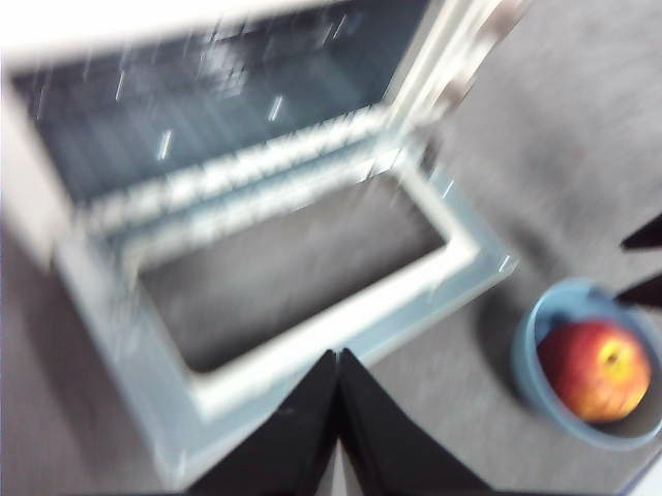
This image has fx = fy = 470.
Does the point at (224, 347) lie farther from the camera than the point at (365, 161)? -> no
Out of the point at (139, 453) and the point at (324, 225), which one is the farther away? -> the point at (324, 225)
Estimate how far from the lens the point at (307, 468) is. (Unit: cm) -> around 8.0 centimetres
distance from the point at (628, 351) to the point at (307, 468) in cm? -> around 33.8 centimetres
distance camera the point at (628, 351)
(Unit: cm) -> around 34.0 centimetres
